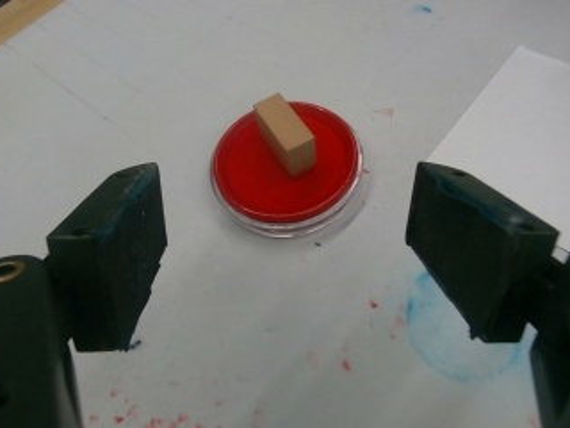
The spot at pixel (x=186, y=139) is at a depth of 23 cm.
The distance from the camera to the small tan wooden block at (x=287, y=134) is 18 cm.
The distance between the lens and the round red dish at (x=264, y=191) is 19 cm.
